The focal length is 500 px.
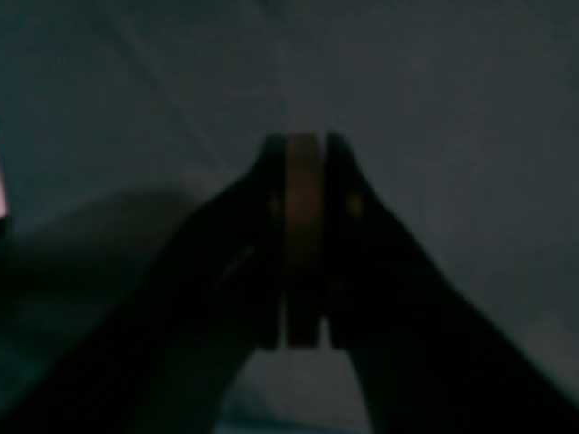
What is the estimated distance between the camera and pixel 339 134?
13.5 centimetres

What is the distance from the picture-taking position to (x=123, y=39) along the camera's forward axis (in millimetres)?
140

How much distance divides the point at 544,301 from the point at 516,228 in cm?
2.3

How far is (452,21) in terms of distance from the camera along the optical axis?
123 millimetres

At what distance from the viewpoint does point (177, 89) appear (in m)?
0.14

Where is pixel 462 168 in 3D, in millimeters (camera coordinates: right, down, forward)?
(47, -13, 131)

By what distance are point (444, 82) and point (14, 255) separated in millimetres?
142

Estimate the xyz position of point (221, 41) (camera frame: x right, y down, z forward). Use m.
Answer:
(-0.018, -0.048, 0.135)

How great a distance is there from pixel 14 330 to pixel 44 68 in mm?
87

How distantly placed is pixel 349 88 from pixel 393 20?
0.02 metres

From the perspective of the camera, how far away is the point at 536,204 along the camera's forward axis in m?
0.13

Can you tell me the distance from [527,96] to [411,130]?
3.0cm

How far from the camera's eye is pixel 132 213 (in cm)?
15.2

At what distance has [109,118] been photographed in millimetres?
146

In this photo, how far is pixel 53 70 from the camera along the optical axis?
0.478ft

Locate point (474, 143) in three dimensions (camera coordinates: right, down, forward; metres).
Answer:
(0.049, -0.020, 0.129)

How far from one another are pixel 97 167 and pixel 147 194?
0.02 m

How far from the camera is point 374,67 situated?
0.13 meters
